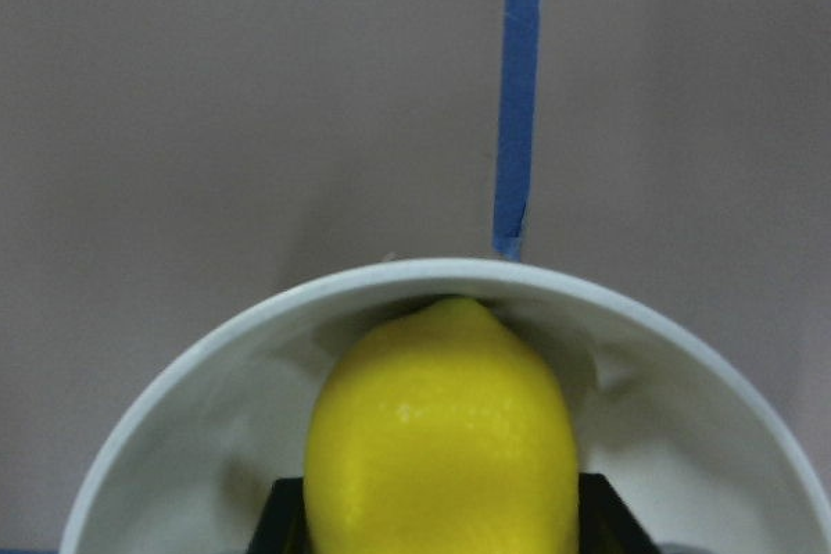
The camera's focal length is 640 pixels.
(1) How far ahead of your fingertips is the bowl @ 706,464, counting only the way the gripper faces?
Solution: Counting only the direction the gripper points, the bowl @ 706,464 is ahead of the jaw tips by 1.8 cm.
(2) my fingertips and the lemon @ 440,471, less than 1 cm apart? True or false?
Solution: false
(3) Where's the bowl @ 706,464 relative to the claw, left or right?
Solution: With respect to the fingers, the bowl @ 706,464 is located on the right.
